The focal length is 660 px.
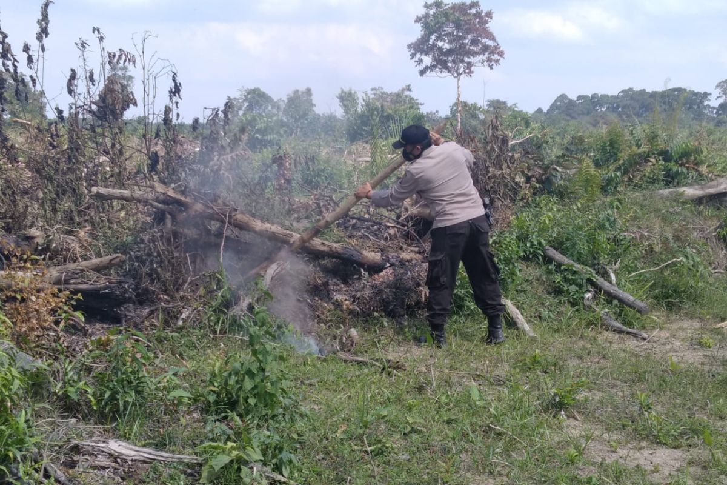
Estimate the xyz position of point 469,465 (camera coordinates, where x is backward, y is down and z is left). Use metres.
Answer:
(-3.70, 1.25, -0.59)

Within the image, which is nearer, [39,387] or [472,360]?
[39,387]

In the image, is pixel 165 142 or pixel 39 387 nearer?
pixel 39 387

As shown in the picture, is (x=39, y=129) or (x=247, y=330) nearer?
(x=247, y=330)

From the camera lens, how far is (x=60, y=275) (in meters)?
5.16

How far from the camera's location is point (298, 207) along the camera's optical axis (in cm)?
729

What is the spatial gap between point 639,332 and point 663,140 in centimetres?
474

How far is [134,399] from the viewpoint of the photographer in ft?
12.5

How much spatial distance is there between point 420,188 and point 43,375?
3.19 metres

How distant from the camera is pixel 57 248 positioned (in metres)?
5.68

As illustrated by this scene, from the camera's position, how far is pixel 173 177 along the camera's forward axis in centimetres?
648

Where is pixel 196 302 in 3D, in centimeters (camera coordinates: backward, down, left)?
(-553, 50, 139)

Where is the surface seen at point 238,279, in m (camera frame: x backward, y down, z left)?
(-6.00, 0.33, 1.13)

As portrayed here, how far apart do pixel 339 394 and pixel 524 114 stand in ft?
42.8

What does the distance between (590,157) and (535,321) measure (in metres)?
4.29

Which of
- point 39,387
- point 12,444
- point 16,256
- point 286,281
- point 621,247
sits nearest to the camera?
point 12,444

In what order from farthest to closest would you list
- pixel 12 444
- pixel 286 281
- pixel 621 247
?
1. pixel 621 247
2. pixel 286 281
3. pixel 12 444

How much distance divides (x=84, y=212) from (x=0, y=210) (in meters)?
0.73

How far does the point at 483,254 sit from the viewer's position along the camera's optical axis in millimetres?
5711

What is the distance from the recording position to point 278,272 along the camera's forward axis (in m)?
6.07

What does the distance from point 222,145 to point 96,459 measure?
4.04 m

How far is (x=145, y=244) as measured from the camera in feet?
18.8

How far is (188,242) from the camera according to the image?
5969mm
